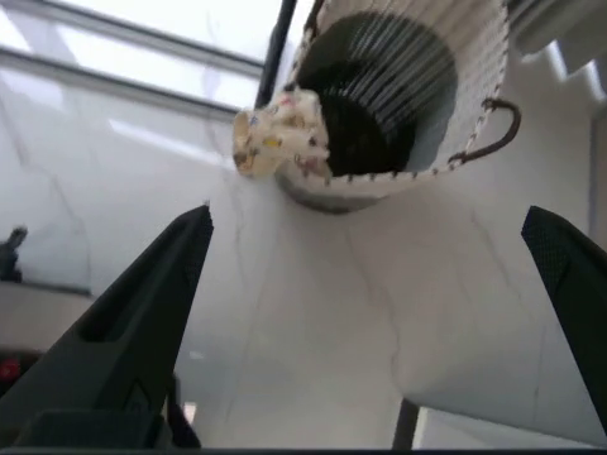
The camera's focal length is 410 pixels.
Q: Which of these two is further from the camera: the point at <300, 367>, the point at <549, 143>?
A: The point at <549, 143>.
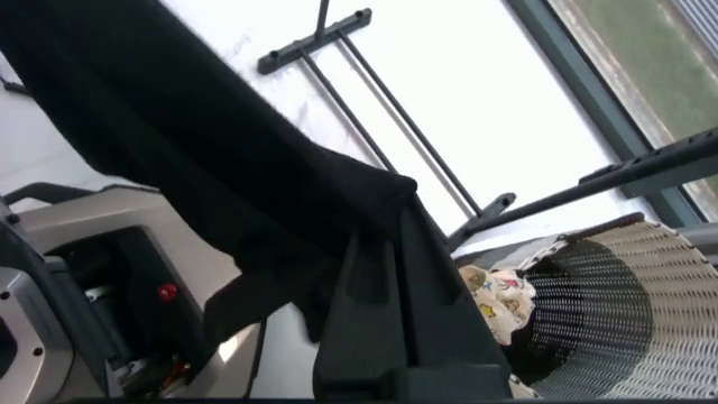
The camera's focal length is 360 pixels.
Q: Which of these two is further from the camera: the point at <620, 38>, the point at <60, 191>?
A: The point at <620, 38>.
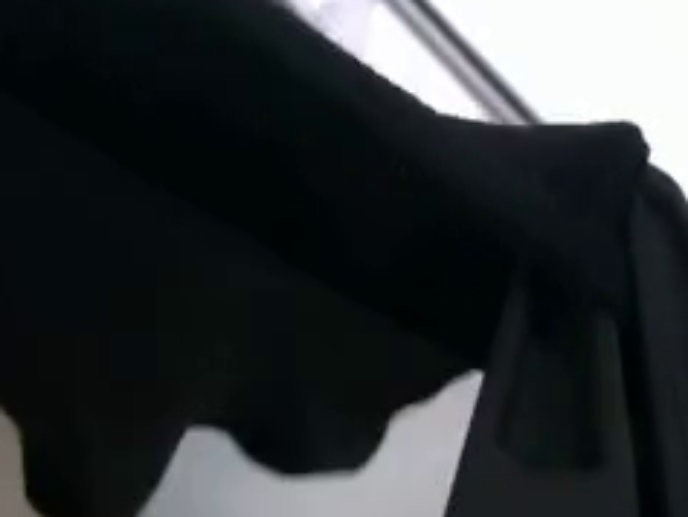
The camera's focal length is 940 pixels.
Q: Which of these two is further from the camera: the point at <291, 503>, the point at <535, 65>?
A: The point at <535, 65>.
